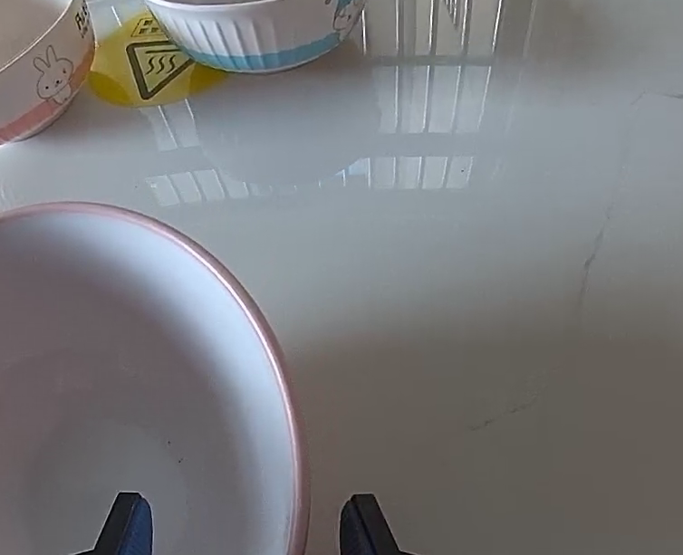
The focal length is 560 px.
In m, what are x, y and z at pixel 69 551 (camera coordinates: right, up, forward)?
(-0.092, -0.093, 0.157)

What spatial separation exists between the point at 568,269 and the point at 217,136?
16.4 centimetres

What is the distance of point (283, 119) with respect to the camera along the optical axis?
25.4 centimetres

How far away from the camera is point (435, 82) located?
0.263 meters

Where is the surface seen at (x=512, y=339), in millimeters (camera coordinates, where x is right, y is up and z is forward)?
(64, -21, 200)

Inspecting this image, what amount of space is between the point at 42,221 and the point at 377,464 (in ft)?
0.431

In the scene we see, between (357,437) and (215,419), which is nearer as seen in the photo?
(215,419)

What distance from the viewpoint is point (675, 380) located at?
191 millimetres

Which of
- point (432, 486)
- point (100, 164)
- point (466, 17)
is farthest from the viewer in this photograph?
point (466, 17)

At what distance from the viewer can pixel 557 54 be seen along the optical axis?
276 millimetres

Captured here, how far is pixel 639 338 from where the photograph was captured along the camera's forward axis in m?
0.199

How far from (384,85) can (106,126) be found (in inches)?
5.52

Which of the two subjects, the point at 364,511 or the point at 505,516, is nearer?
the point at 364,511

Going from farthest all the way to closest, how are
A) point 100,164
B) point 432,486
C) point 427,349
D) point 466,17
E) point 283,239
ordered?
point 466,17 > point 100,164 > point 283,239 > point 427,349 > point 432,486

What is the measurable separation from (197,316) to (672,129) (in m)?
0.259

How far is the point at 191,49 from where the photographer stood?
0.237 m

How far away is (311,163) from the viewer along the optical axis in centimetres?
24.1

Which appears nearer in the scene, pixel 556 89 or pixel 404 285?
pixel 404 285

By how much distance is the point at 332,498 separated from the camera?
0.576 ft

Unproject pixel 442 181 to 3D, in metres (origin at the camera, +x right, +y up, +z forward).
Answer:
(0.044, 0.041, 0.234)

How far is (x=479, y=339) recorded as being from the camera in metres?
0.200

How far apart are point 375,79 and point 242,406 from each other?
0.613 ft

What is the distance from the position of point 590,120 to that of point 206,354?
21.8 centimetres
